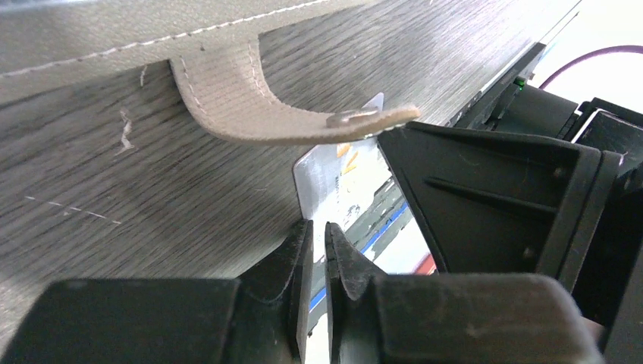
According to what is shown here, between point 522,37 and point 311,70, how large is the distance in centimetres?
28.0

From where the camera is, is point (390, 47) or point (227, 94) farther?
point (390, 47)

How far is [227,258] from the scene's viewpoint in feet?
0.382

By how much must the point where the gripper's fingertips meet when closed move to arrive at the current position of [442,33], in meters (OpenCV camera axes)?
(0.060, -0.089, 0.005)

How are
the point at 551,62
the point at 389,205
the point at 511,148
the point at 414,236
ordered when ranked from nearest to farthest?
the point at 511,148 → the point at 389,205 → the point at 414,236 → the point at 551,62

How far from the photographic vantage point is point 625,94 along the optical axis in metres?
0.499

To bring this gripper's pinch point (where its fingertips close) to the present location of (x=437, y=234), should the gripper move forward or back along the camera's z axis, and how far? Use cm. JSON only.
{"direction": "back", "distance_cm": 2.3}

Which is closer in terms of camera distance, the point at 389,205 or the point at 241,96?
the point at 241,96

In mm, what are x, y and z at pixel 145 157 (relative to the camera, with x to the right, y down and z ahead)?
(-38, -6, 70)

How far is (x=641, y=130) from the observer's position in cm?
24.6

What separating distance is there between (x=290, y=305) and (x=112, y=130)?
2.11 inches

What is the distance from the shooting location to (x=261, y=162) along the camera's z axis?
0.102 m

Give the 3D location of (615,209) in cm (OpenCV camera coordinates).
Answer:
(8.3, 0.7, 9.2)

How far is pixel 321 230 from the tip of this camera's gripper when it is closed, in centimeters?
1.9

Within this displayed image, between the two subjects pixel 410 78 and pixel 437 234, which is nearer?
pixel 437 234

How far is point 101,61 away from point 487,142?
0.123 m

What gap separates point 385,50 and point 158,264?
10.5cm

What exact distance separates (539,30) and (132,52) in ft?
1.329

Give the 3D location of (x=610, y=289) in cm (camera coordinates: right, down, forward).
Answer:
(7.5, 2.7, 8.4)

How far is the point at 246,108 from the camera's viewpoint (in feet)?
0.241

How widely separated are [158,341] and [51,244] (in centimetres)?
5.2

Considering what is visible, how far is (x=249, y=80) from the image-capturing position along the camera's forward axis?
0.077 meters

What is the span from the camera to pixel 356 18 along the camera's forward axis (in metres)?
0.099

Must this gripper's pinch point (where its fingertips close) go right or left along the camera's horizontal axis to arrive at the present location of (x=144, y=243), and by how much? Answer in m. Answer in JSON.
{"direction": "left", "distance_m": 0.043}

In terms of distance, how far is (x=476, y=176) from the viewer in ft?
0.411

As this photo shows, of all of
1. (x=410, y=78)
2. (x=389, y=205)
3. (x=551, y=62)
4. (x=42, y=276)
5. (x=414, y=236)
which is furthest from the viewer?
(x=551, y=62)

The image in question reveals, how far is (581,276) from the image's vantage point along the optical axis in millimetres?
94
